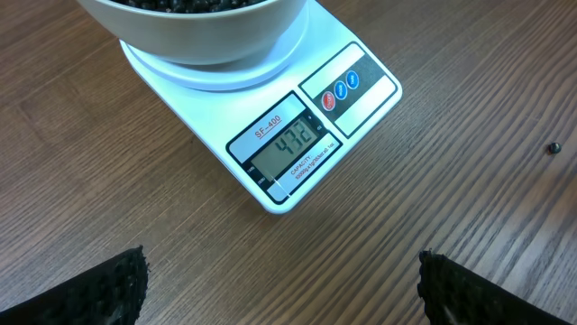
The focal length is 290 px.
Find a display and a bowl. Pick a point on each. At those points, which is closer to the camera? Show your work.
Display: pixel (295, 139), depth ≈ 21.1 cm
Bowl: pixel (213, 37), depth ≈ 14.7 cm
Comparison: 14.7 < 21.1
Answer: bowl
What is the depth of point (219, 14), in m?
0.13
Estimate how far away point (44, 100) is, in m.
0.22
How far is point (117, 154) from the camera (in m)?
0.21
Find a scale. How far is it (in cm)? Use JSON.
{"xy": [281, 107], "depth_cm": 21.4}
